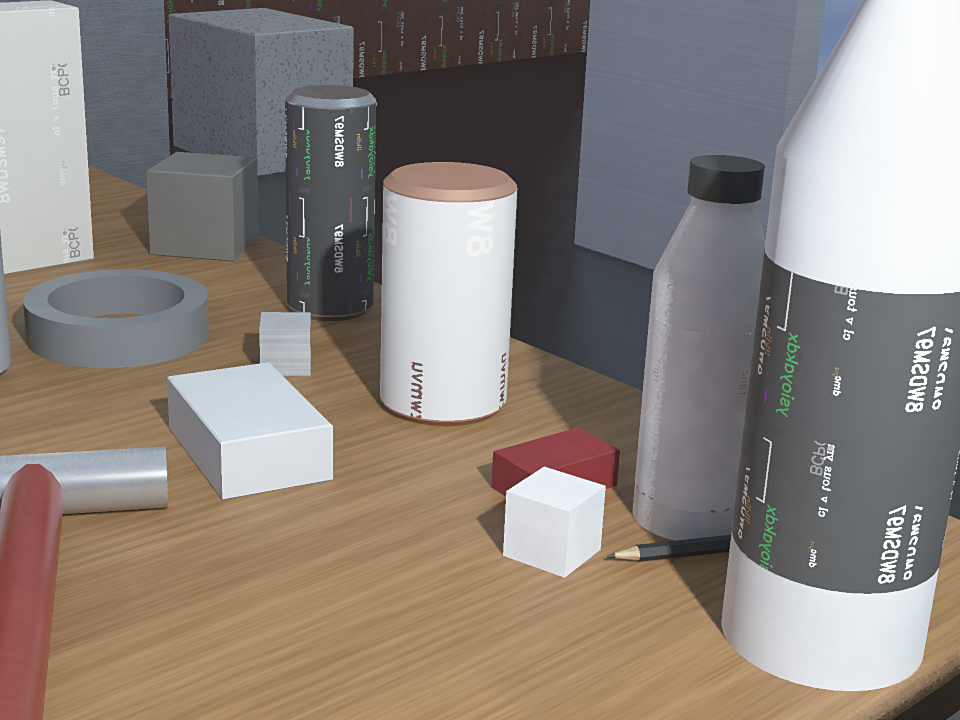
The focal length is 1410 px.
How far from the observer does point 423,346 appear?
27.36 inches

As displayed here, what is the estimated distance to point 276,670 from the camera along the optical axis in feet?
1.657

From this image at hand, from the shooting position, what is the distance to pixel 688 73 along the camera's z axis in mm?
2942

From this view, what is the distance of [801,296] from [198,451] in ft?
1.002

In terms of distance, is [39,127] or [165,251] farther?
[165,251]

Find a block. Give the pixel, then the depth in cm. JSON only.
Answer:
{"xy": [553, 521], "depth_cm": 57.0}

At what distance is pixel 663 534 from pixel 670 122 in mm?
2486

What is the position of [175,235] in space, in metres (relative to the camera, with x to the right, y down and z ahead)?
(-0.206, -0.084, 0.955)

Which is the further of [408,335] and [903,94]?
[408,335]

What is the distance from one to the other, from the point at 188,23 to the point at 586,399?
11.073ft

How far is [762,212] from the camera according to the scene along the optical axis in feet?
9.440

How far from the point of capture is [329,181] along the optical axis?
818 millimetres

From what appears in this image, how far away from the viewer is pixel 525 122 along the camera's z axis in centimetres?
461.3

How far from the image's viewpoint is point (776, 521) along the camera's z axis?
19.60 inches

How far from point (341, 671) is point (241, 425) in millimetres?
163

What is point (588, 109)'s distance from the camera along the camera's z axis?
3173 millimetres

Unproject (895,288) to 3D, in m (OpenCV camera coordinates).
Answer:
(0.133, -0.023, 0.453)

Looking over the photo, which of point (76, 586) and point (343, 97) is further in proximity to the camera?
point (343, 97)
